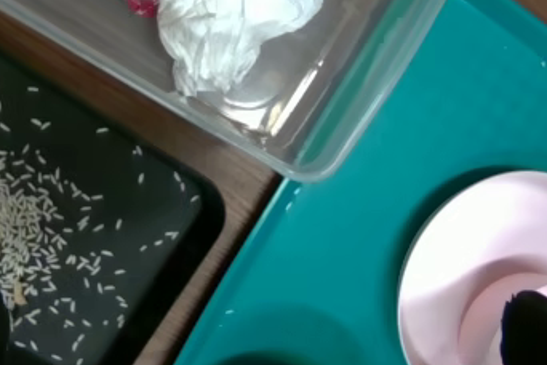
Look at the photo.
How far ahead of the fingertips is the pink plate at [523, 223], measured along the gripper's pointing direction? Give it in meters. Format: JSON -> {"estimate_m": 0.245}
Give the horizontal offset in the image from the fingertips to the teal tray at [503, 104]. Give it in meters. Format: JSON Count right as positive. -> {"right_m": 0.182}
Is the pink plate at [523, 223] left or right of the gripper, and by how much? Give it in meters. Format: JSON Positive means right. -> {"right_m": 0.198}
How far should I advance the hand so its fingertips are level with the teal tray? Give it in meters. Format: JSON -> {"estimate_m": 0.283}
